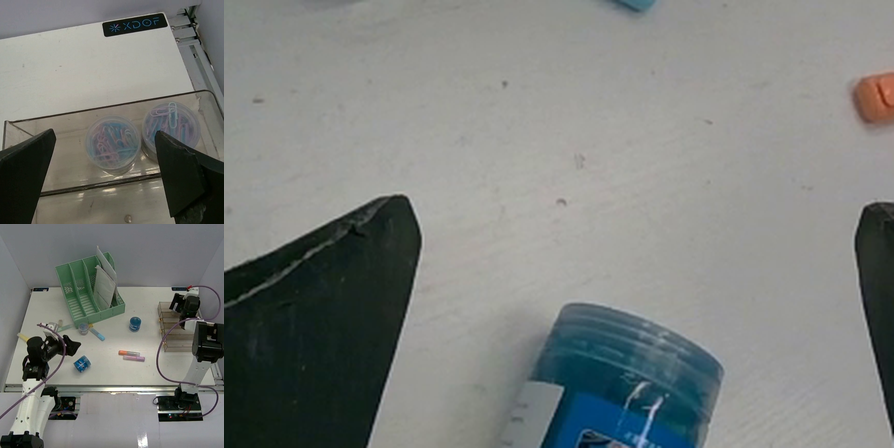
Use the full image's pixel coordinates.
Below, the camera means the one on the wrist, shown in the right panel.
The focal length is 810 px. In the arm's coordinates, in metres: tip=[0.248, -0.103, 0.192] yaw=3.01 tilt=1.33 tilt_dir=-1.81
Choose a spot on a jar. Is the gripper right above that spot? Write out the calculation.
Jar: pixel (606, 436)
Going straight down, the gripper lands at: (465, 354)
Offset right in the image: about 0.035 m
Offset up in the image: about -0.031 m
Image right, in the arm's axes = (cos(yaw), sin(yaw)) = (cos(3.01), sin(3.01)) = (-0.991, 0.131)
Image up, in the arm's axes = (-sin(yaw), cos(yaw)) = (-0.131, -0.991)
Move = offset right * image right + offset up * image up = 0.035 * (-0.991, 0.131) + (-0.031) * (-0.131, -0.991) = (-0.031, 0.035) m
Target = tip + move = (0.248, -0.103) + (-0.031, 0.035) = (0.217, -0.068) m
Distance to move = sqrt((-0.031)^2 + 0.035^2) = 0.047 m
Lined up (within 0.02 m)? 0.047 >= 0.02, so no
